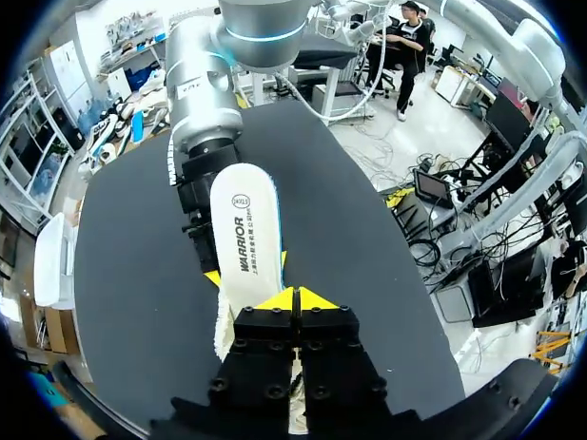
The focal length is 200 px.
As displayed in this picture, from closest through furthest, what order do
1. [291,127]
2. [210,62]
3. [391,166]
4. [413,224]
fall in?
[210,62]
[291,127]
[413,224]
[391,166]

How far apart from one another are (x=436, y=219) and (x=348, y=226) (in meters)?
0.826

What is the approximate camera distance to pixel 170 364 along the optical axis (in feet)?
0.653

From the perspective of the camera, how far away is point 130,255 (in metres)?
0.271

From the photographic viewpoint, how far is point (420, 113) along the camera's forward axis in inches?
75.99

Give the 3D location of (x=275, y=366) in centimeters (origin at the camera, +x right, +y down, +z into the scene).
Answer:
(-0.7, 5.8, 6.4)

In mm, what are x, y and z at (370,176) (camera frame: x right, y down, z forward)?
(554, -315, 1350)

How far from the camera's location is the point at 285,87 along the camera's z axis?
1.654 metres

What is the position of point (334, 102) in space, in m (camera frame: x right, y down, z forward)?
(0.317, -0.926, 1.362)

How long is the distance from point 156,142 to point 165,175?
145 millimetres

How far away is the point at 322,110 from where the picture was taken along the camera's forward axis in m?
1.331

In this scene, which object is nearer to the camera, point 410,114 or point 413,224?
point 413,224

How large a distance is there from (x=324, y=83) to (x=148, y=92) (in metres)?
1.594

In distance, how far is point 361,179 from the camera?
14.19 inches

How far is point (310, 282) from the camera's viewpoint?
0.271 metres

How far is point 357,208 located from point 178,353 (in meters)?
0.370

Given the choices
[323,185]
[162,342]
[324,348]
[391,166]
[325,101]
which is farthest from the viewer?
[391,166]

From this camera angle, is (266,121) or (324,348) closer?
(324,348)

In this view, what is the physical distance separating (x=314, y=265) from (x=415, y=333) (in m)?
0.199

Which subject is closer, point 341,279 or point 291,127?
point 341,279

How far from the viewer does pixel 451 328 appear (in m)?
0.716

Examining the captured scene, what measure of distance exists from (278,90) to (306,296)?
2.021m

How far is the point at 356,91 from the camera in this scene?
1.335 metres
